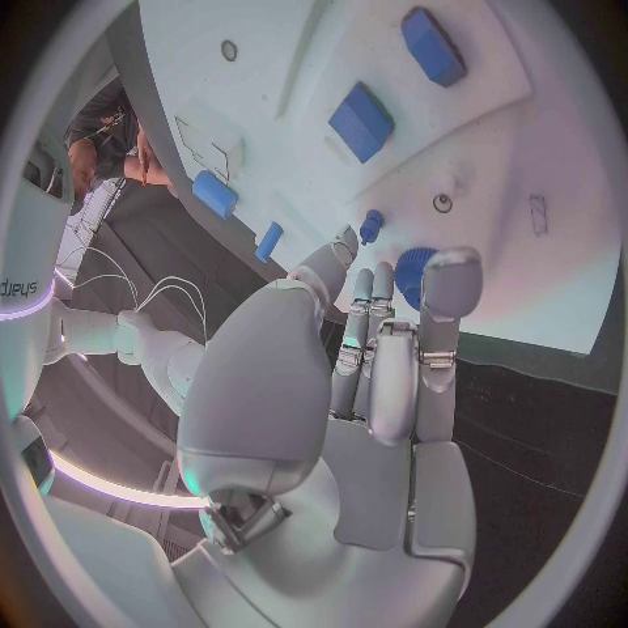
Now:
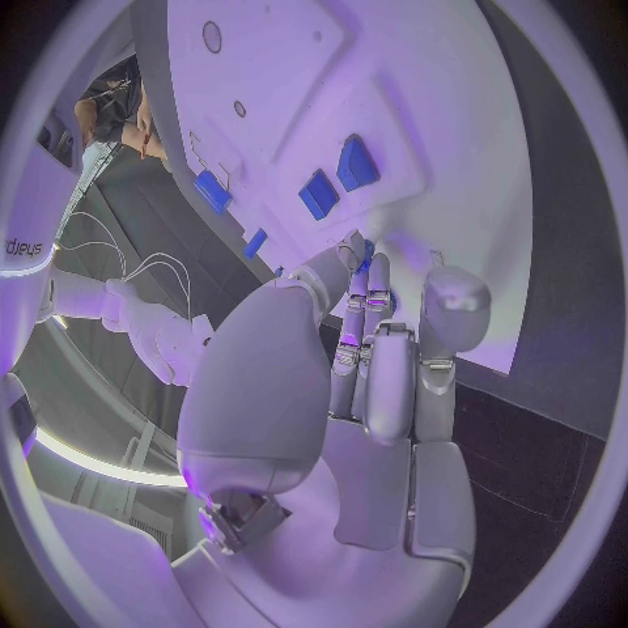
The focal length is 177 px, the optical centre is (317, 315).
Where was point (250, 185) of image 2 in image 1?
[255, 167]
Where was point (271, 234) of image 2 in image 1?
[288, 227]
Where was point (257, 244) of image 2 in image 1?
[270, 243]
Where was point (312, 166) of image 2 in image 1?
[345, 85]
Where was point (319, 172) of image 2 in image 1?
[360, 85]
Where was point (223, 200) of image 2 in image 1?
[226, 201]
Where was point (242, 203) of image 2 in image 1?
[249, 200]
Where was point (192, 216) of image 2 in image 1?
[205, 238]
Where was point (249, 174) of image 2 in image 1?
[252, 152]
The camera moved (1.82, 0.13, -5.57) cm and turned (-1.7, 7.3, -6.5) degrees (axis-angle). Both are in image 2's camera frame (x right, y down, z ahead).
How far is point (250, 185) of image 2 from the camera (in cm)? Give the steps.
Match in image 1: (255, 167)
Lens distortion: too large to triangulate
Depth ≈ 19.2 cm
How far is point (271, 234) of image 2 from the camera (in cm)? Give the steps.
Match in image 1: (288, 227)
Lens distortion: too large to triangulate
Depth ≈ 24.8 cm
